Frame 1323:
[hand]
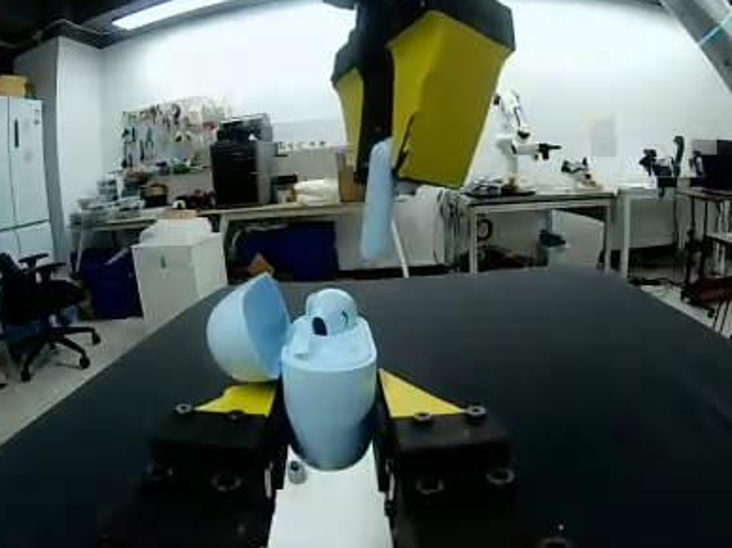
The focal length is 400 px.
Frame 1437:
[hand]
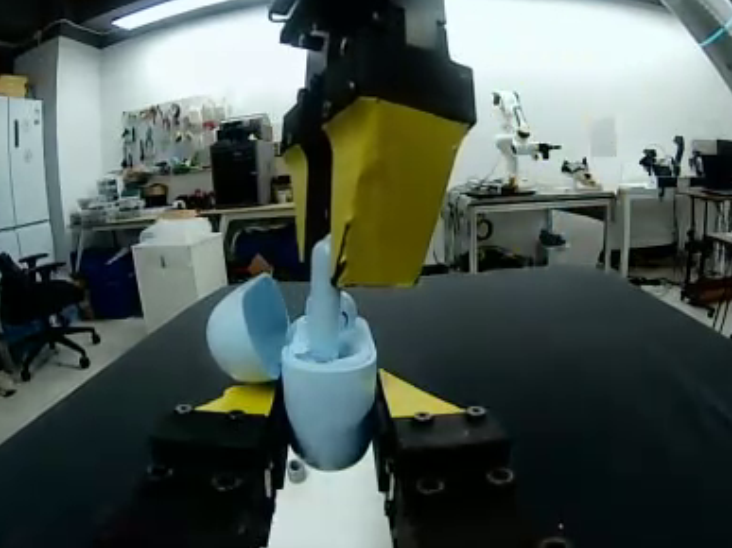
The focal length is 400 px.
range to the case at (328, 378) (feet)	0.3
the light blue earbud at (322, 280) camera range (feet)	0.3
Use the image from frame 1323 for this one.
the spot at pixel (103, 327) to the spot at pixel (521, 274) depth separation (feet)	5.9
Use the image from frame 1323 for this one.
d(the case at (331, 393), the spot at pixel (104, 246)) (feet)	12.5
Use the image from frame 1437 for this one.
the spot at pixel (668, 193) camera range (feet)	7.6
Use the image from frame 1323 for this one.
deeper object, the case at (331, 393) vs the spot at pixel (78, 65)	spot at pixel (78, 65)
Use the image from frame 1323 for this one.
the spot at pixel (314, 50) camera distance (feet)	9.3
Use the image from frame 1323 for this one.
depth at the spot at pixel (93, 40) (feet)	9.0
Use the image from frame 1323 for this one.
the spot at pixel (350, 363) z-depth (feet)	0.3
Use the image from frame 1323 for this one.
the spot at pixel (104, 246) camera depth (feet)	10.1
